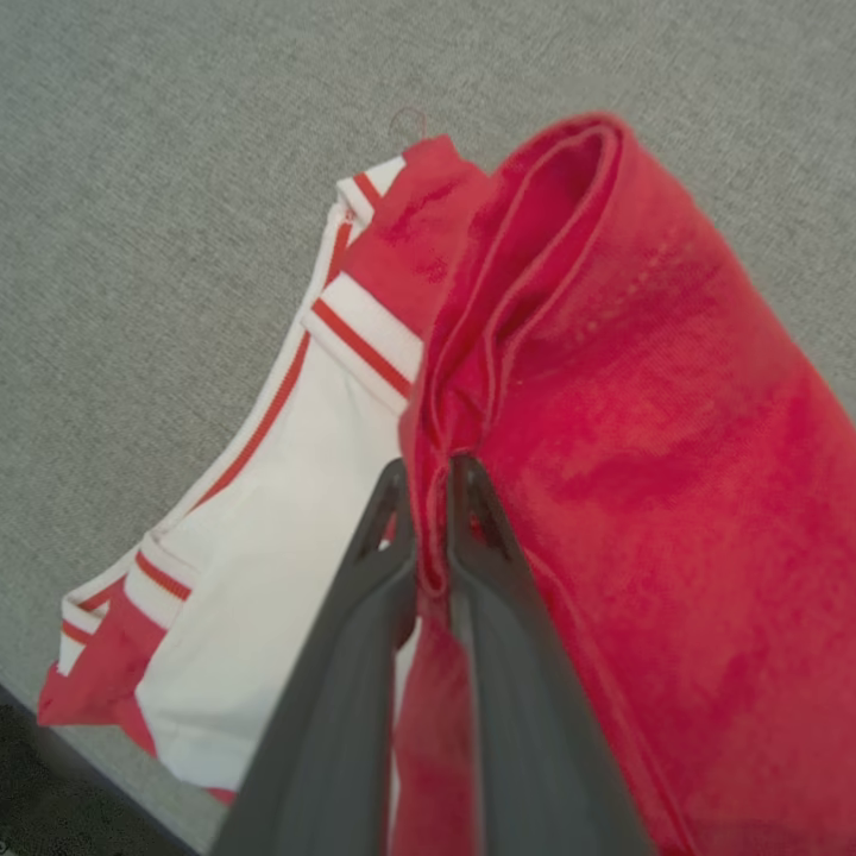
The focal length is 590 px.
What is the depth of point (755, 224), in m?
0.158
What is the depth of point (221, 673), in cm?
14.1
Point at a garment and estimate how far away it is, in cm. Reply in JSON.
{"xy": [186, 625], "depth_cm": 14.2}
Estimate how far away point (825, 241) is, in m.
0.156
